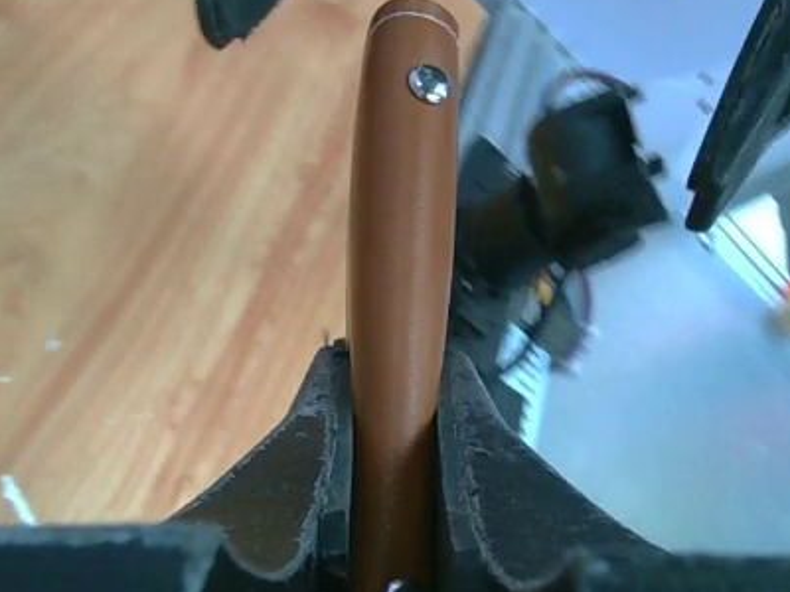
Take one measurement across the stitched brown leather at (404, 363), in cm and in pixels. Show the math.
True size ≈ 1.2 cm
Edge pixels: (351, 362), (440, 365)
Size in pixels = sqrt((440 - 351)^2 + (365 - 362)^2) = 89 px
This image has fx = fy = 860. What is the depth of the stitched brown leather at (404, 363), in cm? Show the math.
Distance = focal length * true size / size in pixels = 860 * 1.2 / 89 = 11.6 cm
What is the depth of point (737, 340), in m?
0.80
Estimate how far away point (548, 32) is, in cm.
79.7
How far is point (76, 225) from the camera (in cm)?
39.1
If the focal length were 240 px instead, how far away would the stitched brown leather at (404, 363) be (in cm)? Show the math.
Distance = focal length * true size / size in pixels = 240 * 1.2 / 89 = 3.2 cm
